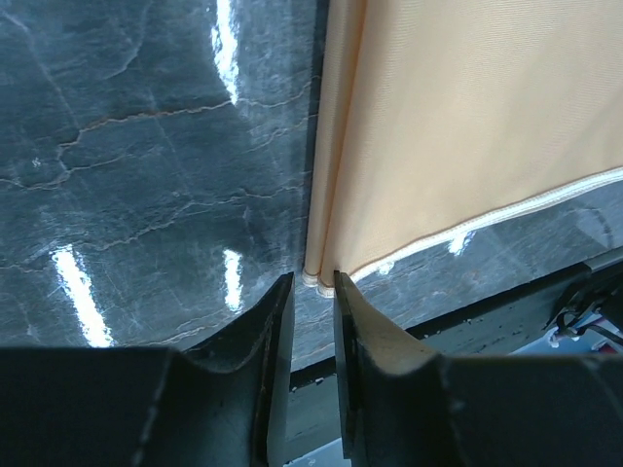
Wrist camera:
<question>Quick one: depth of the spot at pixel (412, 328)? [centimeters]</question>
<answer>27.0</answer>
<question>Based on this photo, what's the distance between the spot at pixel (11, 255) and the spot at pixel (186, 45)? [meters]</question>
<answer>0.074</answer>
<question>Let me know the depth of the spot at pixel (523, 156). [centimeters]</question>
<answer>18.1</answer>
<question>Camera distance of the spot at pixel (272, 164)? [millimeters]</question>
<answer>123</answer>
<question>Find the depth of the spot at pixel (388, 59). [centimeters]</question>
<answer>10.9</answer>
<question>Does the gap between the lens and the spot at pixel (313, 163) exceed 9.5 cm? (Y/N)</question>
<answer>Y.</answer>
